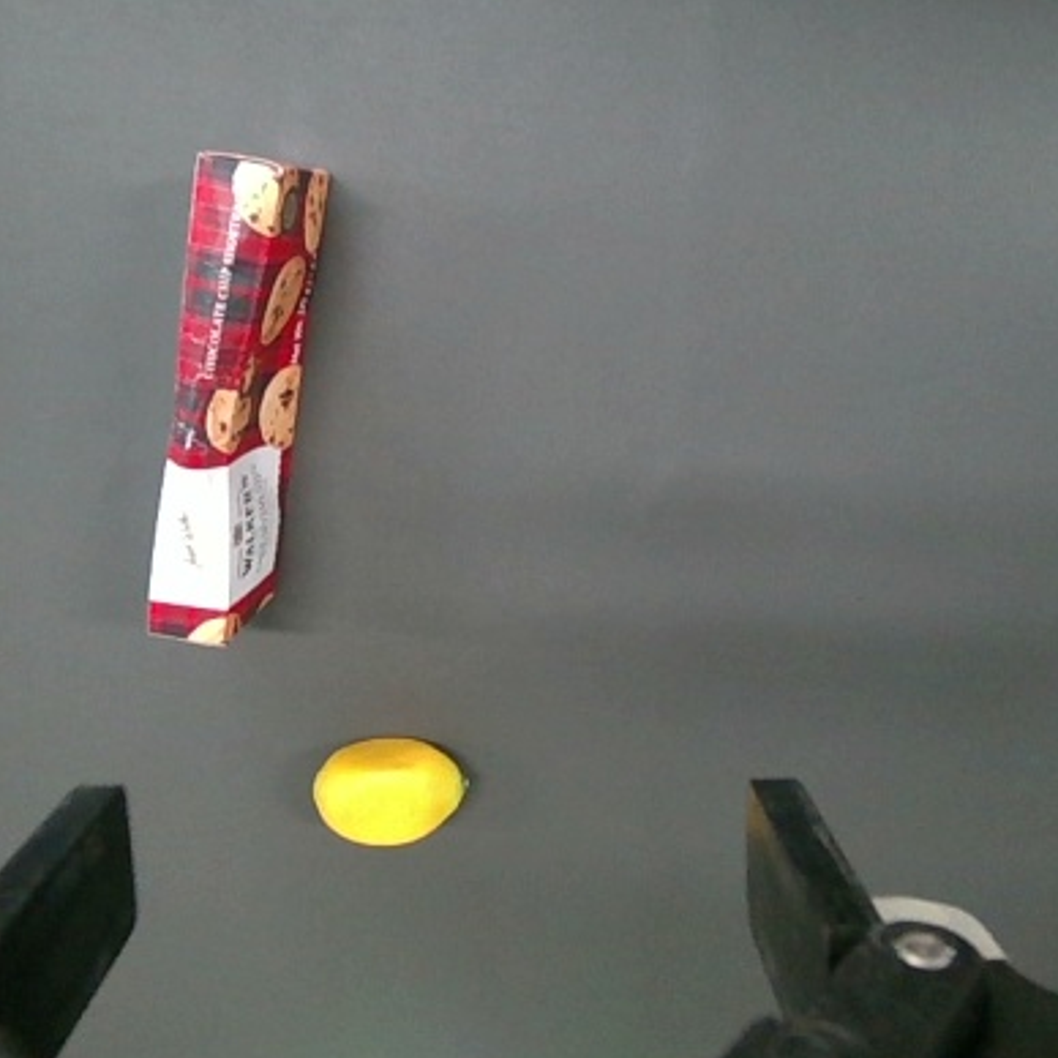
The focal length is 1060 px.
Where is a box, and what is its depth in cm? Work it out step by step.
Location: (257, 222)
Edges: (201, 643), (264, 161)
Span in the image = sqrt((264 - 201)^2 + (643 - 161)^2) = 486 px
True span ≈ 22.3 cm
Distance = focal length * true span / span in the image = 1060 * 22.3 / 486 = 48.6 cm
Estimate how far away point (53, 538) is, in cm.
56.9
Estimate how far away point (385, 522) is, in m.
0.57
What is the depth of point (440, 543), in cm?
57.6
